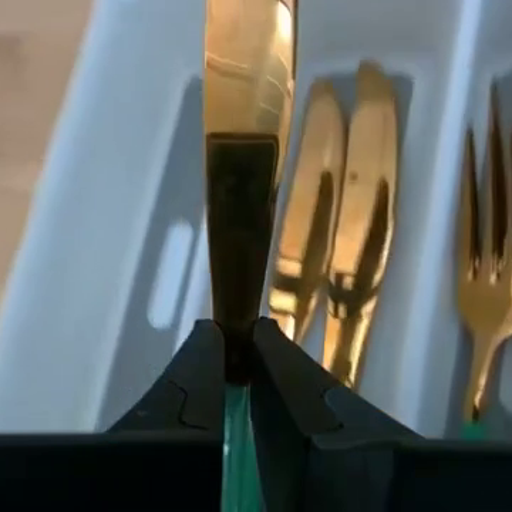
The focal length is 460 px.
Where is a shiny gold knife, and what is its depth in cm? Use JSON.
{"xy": [369, 179], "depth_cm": 15.5}
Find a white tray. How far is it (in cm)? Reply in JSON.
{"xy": [107, 297], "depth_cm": 18.0}
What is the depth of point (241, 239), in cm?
8.4
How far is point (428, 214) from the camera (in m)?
0.143
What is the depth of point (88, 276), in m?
0.173
